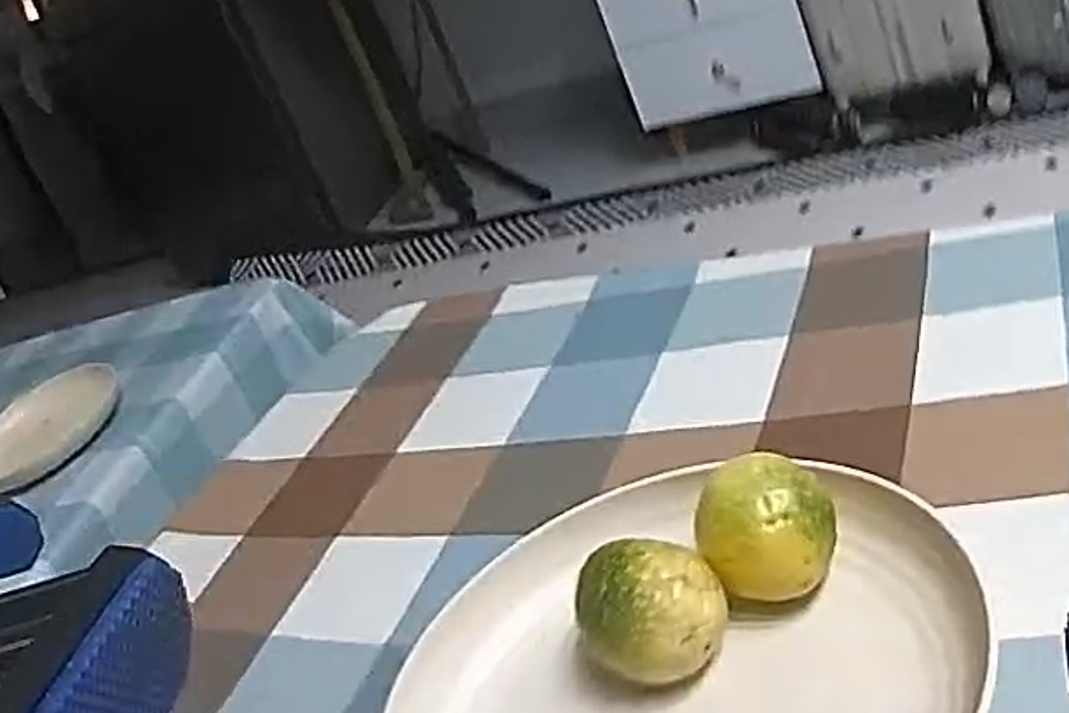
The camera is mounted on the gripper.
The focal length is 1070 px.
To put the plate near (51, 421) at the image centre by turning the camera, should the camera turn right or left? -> left
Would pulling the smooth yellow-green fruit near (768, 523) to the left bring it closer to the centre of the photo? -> yes
